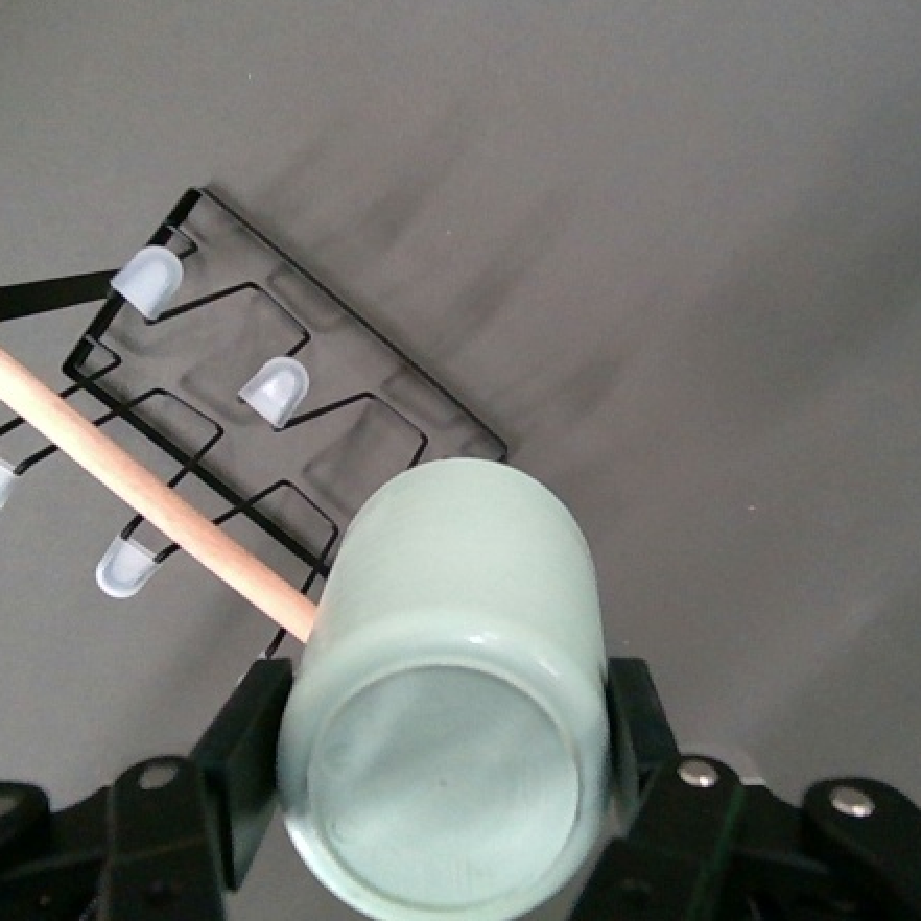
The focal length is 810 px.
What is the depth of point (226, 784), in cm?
11.8
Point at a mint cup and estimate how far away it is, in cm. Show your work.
Location: (445, 738)
Edges: (293, 690), (602, 690)
Apparent span = 602 − 293 = 309 px
Actual span ≈ 5.0 cm
Distance = focal length × actual span ÷ apparent span = 810 × 5.0 ÷ 309 = 13.1 cm
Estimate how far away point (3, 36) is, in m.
0.414
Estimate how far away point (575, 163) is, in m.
0.432
